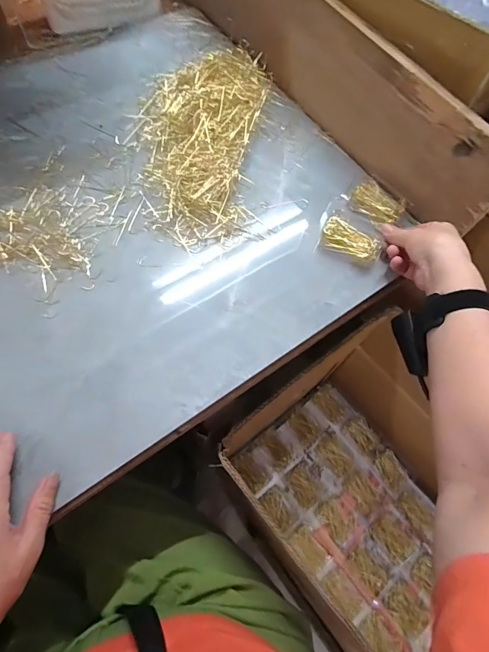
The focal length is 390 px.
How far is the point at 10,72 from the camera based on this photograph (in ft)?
1.885

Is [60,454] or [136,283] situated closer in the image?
[60,454]

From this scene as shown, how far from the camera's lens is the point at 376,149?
53.7 centimetres

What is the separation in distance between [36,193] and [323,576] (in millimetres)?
770

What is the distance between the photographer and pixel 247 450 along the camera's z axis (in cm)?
78.4

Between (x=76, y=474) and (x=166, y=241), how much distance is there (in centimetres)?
27.3

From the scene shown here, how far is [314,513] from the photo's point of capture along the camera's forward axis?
2.397 feet

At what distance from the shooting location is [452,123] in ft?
1.375

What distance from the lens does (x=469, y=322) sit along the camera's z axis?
331mm

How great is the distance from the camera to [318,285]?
1.543 feet

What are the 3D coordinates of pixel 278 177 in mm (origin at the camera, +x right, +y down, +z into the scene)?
(48, -207, 539)

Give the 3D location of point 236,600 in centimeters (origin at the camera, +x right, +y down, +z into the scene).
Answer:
(-1.0, 32.4, 45.4)

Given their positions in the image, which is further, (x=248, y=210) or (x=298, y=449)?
(x=298, y=449)

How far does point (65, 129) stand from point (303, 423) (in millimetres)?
652

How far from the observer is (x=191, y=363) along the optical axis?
0.417 meters

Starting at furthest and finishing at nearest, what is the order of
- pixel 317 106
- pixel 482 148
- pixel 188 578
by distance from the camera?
pixel 317 106 → pixel 188 578 → pixel 482 148

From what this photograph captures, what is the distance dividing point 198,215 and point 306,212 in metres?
0.143

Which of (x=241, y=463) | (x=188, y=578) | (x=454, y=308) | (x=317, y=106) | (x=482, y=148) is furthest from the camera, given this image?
(x=241, y=463)

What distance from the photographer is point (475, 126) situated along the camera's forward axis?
0.404 m

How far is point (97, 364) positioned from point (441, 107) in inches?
18.26

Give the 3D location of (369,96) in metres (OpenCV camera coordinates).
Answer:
(0.164, -0.301, 0.507)

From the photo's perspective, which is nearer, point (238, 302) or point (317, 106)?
point (238, 302)

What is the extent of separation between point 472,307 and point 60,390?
40.0cm
